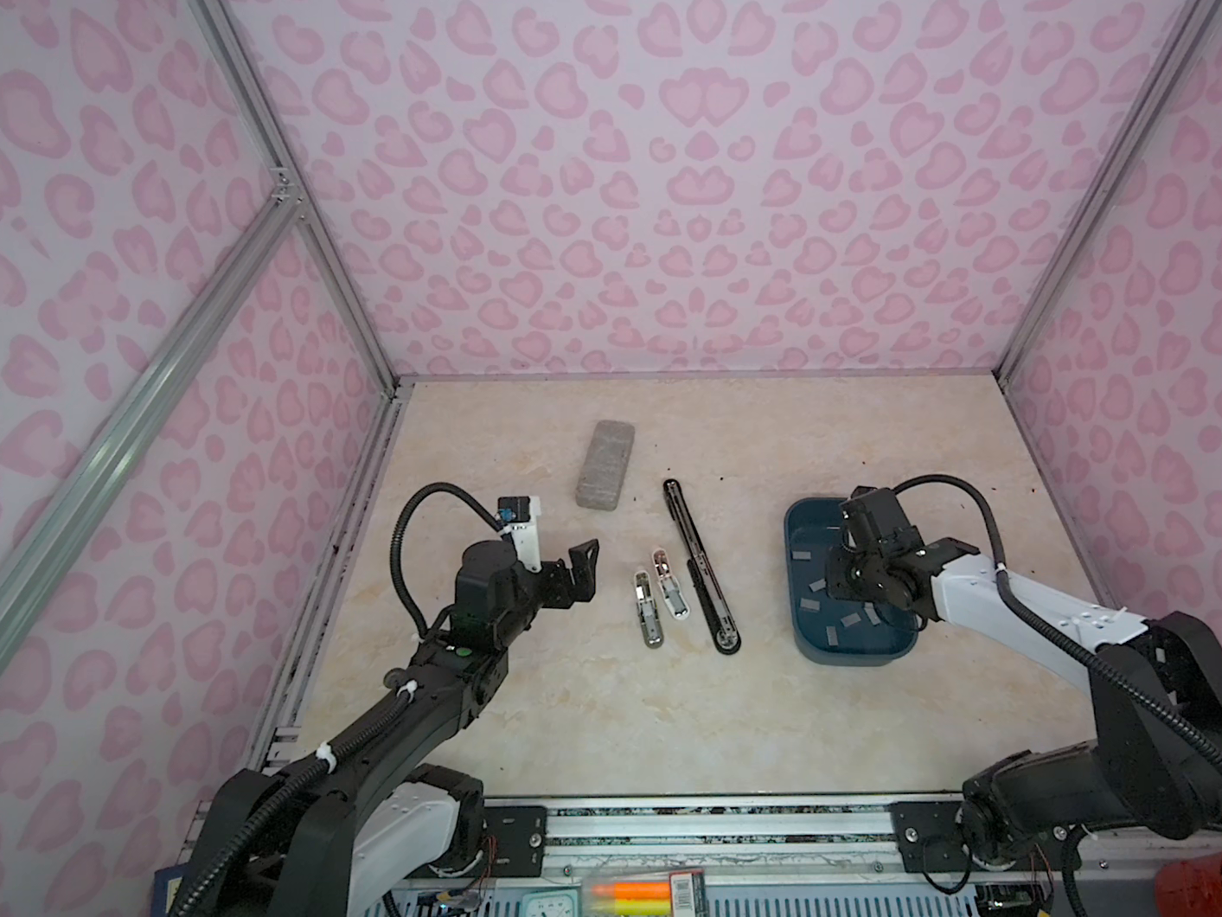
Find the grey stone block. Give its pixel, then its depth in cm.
(601, 477), 105.0 cm
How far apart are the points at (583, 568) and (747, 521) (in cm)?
34.5
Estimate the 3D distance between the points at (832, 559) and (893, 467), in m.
0.342
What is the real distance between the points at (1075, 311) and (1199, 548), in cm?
42.4
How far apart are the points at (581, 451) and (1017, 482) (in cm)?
73.4
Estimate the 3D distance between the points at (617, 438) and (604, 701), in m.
0.424
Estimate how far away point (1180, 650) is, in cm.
47.9
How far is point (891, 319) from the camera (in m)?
1.179
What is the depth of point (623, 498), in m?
1.058
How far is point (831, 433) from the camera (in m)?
1.147
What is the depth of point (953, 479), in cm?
77.2
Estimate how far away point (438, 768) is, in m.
0.697
